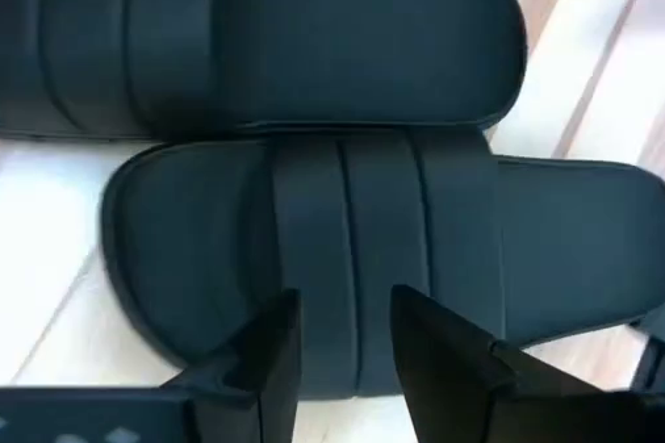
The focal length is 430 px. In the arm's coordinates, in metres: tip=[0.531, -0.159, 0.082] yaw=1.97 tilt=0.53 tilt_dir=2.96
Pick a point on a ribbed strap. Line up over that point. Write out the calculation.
Ribbed strap: at (348, 255)
Going straight down, the gripper lands at: (314, 299)
Gap right in the picture ≈ 0.010 m
Gap up in the picture ≈ 0.014 m
Picture right, in the arm's axes = (cos(yaw), sin(yaw)) = (cos(1.97), sin(1.97)) = (-0.389, 0.921)
Picture up, in the arm's axes = (-sin(yaw), cos(yaw)) = (-0.921, -0.389)
Move = gap right × picture right + gap up × picture up = 0.010 × (-0.389, 0.921) + 0.014 × (-0.921, -0.389) = (-0.017, 0.004) m
New position = tip + move = (0.531, -0.159) + (-0.017, 0.004) = (0.514, -0.155) m
Length of the move = √((-0.017)² + 0.004²) = 0.017 m
Lined up before the move (within 0.02 m)? 0.017 < 0.02, so yes
